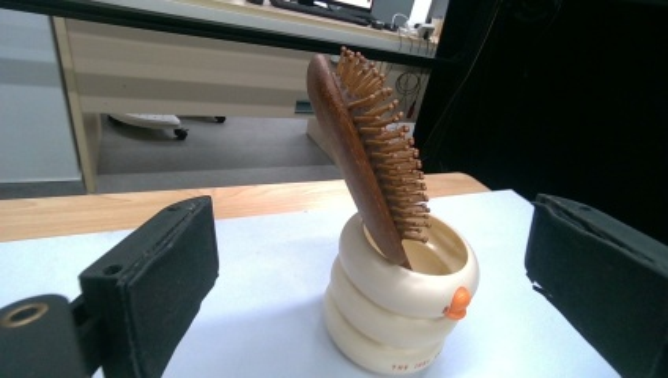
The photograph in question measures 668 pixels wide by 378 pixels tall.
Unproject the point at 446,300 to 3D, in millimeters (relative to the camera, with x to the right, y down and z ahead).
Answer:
(70, 69, 209)

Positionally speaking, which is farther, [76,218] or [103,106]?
[103,106]

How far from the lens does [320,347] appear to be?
264 mm

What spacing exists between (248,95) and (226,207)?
1062 millimetres

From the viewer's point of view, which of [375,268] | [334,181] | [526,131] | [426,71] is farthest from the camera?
[426,71]

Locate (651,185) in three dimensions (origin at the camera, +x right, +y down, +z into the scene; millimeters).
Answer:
(982, -10, 1045)

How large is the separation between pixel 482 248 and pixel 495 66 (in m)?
1.17

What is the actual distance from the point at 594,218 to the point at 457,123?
1458 millimetres

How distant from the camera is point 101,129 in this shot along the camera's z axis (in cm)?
166.3

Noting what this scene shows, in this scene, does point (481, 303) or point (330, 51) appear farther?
point (330, 51)

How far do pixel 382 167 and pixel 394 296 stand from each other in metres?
0.09

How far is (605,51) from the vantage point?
1.11 metres

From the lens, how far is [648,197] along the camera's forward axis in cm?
105.5

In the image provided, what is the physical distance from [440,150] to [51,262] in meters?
1.41

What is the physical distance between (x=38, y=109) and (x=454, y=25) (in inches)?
57.62

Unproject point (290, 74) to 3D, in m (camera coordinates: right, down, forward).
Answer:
(-0.174, -0.464, 1.391)

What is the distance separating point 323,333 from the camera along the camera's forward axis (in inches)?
10.85

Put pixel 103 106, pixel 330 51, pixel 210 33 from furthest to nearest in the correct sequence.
pixel 103 106 → pixel 330 51 → pixel 210 33

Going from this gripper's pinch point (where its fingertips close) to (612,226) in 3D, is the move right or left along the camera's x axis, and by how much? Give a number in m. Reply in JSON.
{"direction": "right", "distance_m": 0.050}

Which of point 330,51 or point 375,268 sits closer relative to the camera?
point 375,268

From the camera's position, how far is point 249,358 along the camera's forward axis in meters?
0.24

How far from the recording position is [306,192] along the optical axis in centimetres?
47.7

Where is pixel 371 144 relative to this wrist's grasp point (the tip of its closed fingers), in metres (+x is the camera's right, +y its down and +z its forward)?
(0.007, -0.028, 0.052)

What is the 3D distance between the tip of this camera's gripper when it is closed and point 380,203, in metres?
0.06

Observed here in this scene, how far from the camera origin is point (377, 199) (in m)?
0.17

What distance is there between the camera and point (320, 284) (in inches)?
12.62

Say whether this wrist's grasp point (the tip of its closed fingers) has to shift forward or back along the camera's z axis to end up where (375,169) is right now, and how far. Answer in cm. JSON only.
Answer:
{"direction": "forward", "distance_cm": 5.8}
